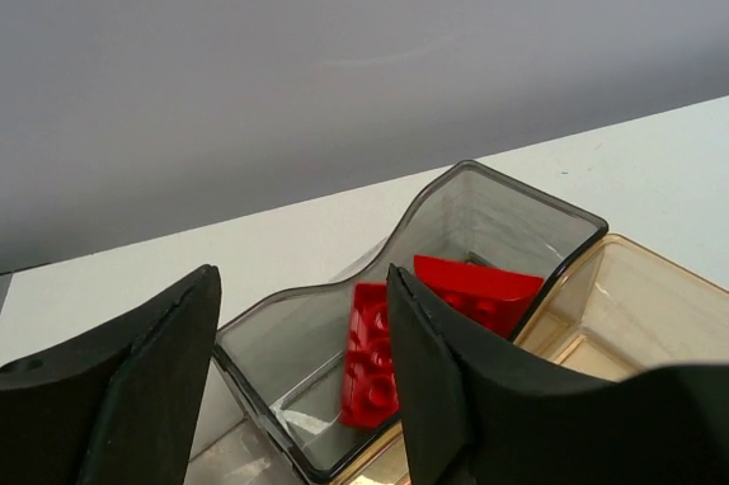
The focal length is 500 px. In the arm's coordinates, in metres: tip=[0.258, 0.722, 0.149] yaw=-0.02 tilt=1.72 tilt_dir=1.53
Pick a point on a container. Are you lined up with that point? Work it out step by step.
Container: pixel (278, 354)
Where the gripper would land if lowered straight down: (342, 447)
Error right in the picture ~ -0.027 m
Error up in the picture ~ 0.032 m
Picture right, in the arm's axes = (cos(yaw), sin(yaw)) = (cos(-0.02), sin(-0.02)) = (1.000, -0.020)
Picture up, in the arm's axes = (-sin(yaw), cos(yaw)) = (0.020, 1.000)
Move = error right * picture right + error up * picture up = -0.027 * (1.000, -0.020) + 0.032 * (0.020, 1.000) = (-0.026, 0.033) m
Target = tip + move = (0.258, 0.722) + (-0.026, 0.033) = (0.232, 0.755) m
Distance to move = sqrt((-0.026)**2 + 0.033**2) = 0.042 m
Lined up (within 0.02 m)? 0.042 >= 0.02, so no
